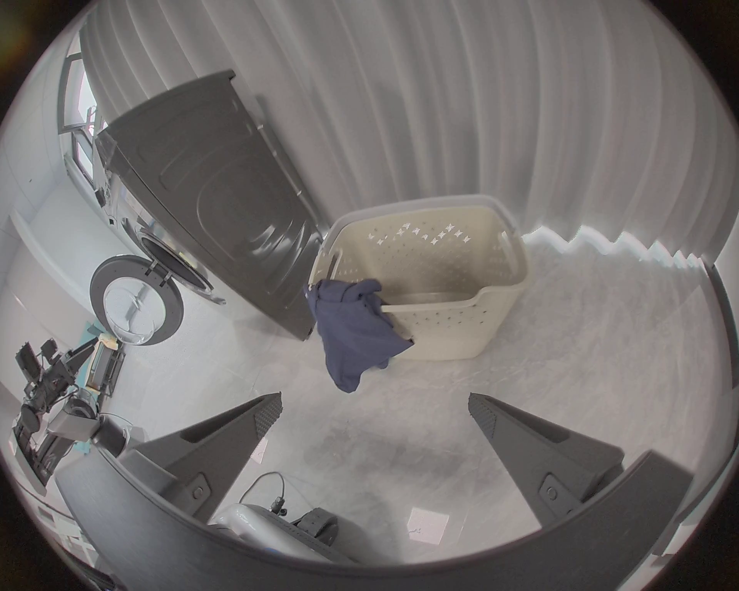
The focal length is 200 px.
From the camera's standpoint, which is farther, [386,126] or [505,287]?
[386,126]

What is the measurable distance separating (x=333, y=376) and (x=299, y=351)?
356mm

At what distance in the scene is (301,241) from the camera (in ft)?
2.158

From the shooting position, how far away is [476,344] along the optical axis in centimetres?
41.8

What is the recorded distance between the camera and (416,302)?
2.228ft

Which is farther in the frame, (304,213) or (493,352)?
(304,213)

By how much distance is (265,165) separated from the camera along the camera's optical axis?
47.7 centimetres

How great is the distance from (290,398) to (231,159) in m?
0.740

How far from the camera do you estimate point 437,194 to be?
64.7cm

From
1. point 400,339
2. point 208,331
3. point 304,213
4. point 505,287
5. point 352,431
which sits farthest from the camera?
point 208,331

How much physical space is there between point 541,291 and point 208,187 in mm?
989

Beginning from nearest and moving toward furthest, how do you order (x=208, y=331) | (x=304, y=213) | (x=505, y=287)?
1. (x=505, y=287)
2. (x=304, y=213)
3. (x=208, y=331)

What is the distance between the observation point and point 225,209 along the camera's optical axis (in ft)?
1.304

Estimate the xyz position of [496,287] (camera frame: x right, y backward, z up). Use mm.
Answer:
(172, -246, 10)

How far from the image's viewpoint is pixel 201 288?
610 mm

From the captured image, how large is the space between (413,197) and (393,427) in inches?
30.74

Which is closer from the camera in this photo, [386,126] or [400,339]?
[400,339]

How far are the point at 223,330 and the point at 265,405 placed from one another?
115.8cm

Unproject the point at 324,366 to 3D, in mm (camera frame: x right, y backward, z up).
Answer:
(-156, -649, -242)

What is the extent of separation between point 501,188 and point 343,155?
1.810 feet

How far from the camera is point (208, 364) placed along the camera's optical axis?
0.832m

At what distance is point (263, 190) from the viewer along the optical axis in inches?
19.25

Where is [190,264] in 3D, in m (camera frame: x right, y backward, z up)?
(-0.437, -0.382, 0.075)
